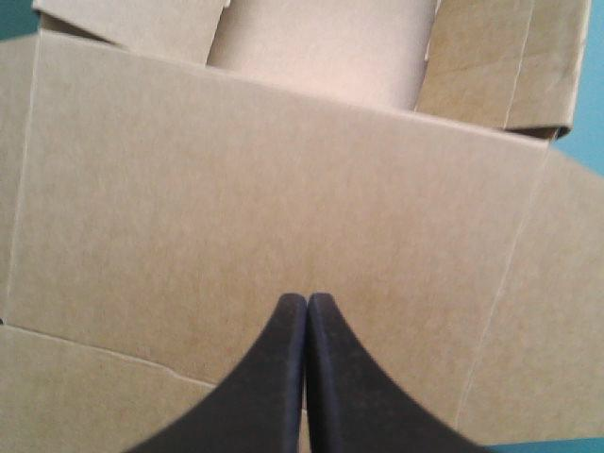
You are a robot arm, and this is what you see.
What is the depth value of the spot at pixel (253, 394)? -> 2.9 inches
Depth to the spot at pixel (258, 411), please. -> 2.7 inches
The spot at pixel (402, 415) — depth? -> 2.7 inches
depth of the spot at pixel (213, 418) -> 2.6 inches
which one closer to camera, the spot at pixel (261, 322) or the spot at pixel (347, 416)? -> the spot at pixel (347, 416)
